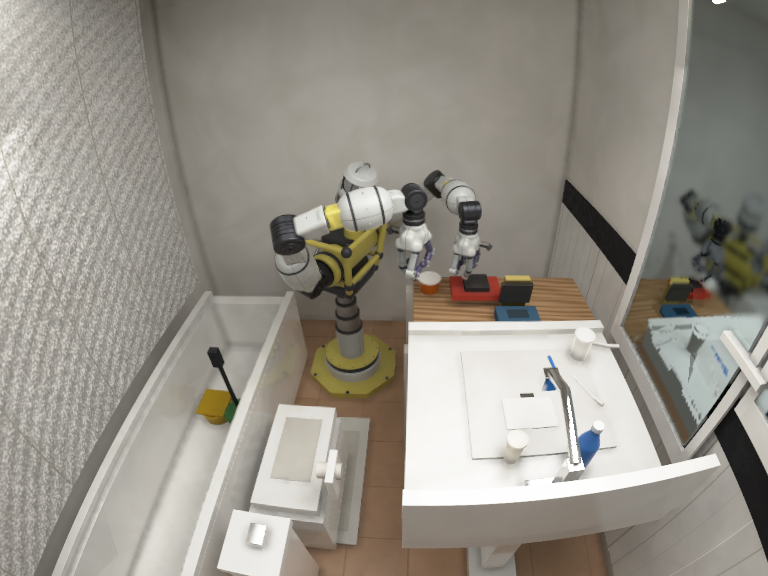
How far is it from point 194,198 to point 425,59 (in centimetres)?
180.9

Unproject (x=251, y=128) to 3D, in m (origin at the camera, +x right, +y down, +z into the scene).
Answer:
(-0.834, -1.003, 2.243)

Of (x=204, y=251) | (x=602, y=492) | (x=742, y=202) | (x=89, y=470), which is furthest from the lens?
(x=204, y=251)

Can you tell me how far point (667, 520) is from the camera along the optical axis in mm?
1031

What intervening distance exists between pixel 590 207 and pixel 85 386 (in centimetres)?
253.8

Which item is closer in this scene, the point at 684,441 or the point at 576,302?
the point at 684,441

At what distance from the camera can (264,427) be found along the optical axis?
187.1 centimetres

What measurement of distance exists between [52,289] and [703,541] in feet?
7.75

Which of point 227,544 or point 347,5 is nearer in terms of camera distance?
point 227,544

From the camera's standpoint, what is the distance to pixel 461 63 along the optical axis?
195.9cm

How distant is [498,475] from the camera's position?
103.0 centimetres

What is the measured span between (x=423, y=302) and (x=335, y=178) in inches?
41.27

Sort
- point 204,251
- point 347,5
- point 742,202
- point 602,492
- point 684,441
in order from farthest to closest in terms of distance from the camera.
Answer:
1. point 204,251
2. point 347,5
3. point 684,441
4. point 742,202
5. point 602,492

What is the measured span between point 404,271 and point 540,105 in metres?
1.44

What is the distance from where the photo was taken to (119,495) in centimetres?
135.4

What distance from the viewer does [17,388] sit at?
2.727 feet

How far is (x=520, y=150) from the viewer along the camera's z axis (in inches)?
87.70

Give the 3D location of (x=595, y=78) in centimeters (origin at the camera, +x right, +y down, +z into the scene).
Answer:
(113.4, -112.3, 169.2)

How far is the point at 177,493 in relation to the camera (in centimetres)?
168.7

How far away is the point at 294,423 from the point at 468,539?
109.3 centimetres

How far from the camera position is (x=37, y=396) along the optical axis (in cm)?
91.5

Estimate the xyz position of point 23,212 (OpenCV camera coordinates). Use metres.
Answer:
(-1.154, -0.242, 0.869)

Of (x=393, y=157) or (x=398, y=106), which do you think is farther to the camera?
(x=393, y=157)
